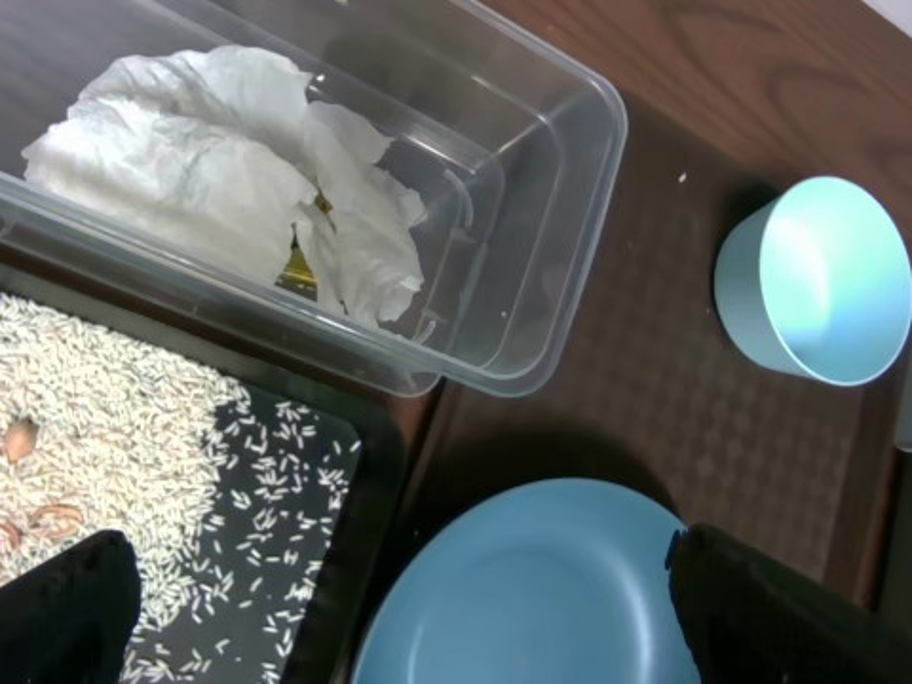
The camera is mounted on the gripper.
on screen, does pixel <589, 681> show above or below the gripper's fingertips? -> In the image, pixel <589, 681> is below the gripper's fingertips.
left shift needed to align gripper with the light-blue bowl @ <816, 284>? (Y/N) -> N.
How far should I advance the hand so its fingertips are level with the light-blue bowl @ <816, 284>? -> 11.7 in or so.
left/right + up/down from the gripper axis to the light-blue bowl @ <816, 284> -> Shift 10.5 in right and 2.6 in down.
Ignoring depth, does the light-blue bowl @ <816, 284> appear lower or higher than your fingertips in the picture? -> In the picture, the light-blue bowl @ <816, 284> appears higher than the fingertips.
